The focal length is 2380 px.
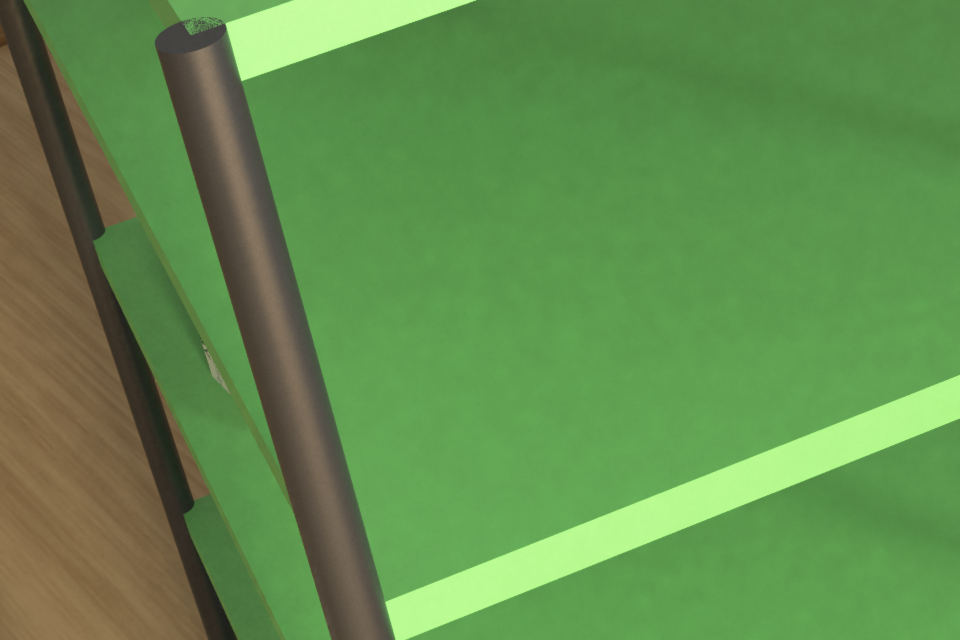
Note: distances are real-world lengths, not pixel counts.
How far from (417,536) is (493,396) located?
0.051 metres

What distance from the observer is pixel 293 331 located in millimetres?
459

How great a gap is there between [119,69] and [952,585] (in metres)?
0.297

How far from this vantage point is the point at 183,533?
40.12 inches

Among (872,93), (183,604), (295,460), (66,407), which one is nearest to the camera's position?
(295,460)

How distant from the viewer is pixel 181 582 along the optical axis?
1.220m

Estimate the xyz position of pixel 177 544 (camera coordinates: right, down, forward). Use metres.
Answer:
(-0.130, 0.097, 1.025)

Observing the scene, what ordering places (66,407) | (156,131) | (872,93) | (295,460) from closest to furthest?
(295,460) < (872,93) < (156,131) < (66,407)

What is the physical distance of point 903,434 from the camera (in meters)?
0.539

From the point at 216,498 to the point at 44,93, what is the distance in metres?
0.197

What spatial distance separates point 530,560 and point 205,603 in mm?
545

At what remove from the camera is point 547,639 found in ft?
2.292

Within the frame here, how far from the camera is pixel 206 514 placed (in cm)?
101.1

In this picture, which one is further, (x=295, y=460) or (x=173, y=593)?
(x=173, y=593)

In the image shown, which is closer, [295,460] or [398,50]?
[295,460]

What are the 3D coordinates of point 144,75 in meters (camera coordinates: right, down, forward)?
(-0.103, -0.075, 0.731)

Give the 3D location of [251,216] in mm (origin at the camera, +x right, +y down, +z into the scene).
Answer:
(-43, -19, 443)

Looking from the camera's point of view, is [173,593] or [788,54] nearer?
[788,54]

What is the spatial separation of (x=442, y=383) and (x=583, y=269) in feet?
0.175

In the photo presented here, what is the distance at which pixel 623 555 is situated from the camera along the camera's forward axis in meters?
0.723

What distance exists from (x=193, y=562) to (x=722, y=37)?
1.434 feet

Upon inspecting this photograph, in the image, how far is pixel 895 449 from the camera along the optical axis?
740 mm

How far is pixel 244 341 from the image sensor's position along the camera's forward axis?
18.21 inches
